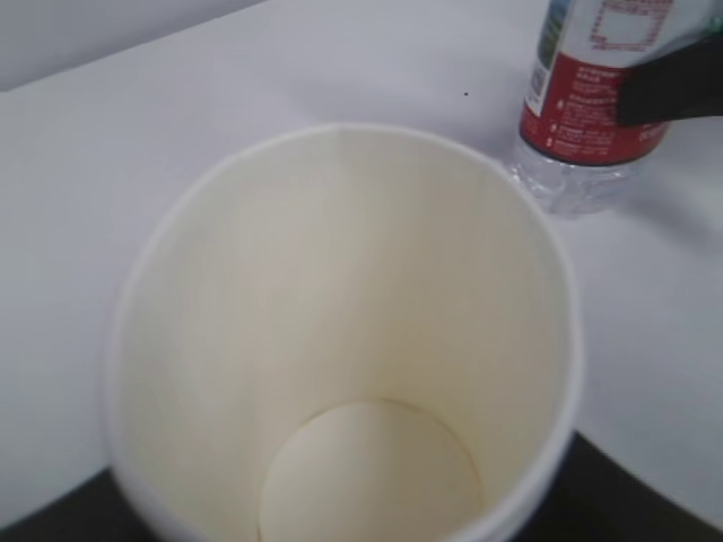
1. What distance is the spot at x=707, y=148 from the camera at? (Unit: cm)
It's roughly 32.2 centimetres from the lens.
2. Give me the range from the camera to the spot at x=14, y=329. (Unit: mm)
It's 237 millimetres away.
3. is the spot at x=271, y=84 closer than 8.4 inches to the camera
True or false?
False
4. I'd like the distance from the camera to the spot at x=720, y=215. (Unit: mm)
I'd say 285 millimetres.
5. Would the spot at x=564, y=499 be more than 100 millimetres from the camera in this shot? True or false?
False
